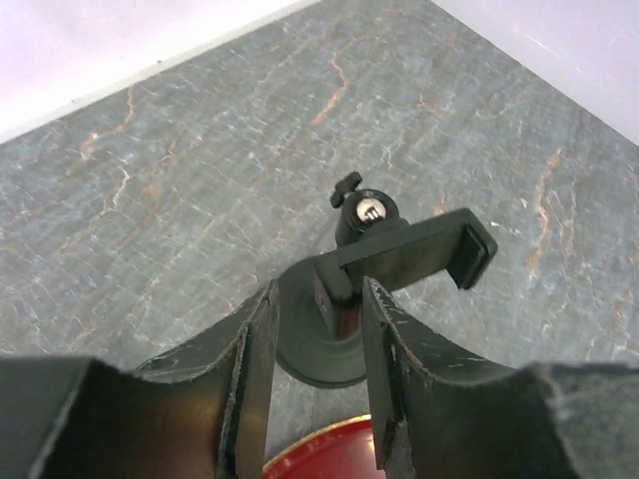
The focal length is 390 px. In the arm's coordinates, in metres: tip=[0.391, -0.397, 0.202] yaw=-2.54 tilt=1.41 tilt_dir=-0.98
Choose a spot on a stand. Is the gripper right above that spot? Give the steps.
Stand: at (409, 252)
Spot straight below the gripper: (321, 289)
Error right in the picture ≈ 0.035 m
Error up in the picture ≈ 0.015 m
Picture right, in the arm's axes = (cos(yaw), sin(yaw)) = (cos(-2.54), sin(-2.54)) = (-0.824, -0.566)
Picture up, in the arm's axes = (-sin(yaw), cos(yaw)) = (0.566, -0.824)
Move = error right × picture right + error up × picture up = 0.035 × (-0.824, -0.566) + 0.015 × (0.566, -0.824) = (-0.020, -0.032) m
New position = tip + move = (0.391, -0.397) + (-0.020, -0.032) = (0.371, -0.429) m
Length of the move = √((-0.020)² + (-0.032)²) = 0.038 m
Lined up (within 0.02 m)? 0.038 ≥ 0.02, so no
